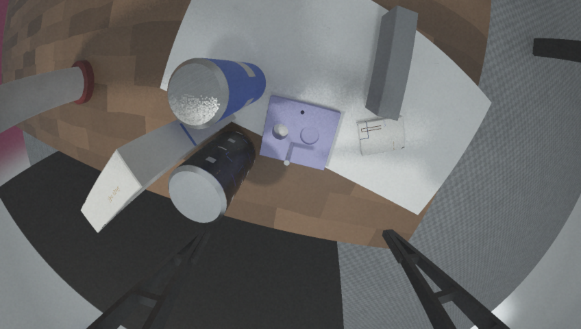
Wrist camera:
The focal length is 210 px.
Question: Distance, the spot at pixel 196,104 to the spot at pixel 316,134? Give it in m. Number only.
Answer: 0.160

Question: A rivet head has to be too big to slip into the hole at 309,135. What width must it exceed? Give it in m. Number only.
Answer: 0.024

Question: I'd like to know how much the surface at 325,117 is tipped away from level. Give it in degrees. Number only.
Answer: 0

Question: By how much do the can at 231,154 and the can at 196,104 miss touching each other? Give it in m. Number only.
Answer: 0.039

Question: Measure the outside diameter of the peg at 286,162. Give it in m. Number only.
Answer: 0.006

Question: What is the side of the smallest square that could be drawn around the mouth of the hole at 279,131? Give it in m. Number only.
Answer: 0.020

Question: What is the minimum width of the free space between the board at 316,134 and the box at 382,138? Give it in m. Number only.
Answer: 0.025

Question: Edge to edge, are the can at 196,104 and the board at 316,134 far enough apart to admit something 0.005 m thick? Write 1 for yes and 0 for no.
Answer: 1

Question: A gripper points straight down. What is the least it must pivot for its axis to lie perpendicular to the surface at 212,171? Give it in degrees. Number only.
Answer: 89

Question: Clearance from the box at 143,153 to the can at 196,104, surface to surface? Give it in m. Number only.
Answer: 0.012

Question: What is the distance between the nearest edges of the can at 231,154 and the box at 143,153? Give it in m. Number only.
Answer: 0.005

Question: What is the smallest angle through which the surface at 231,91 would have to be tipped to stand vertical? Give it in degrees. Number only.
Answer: 1

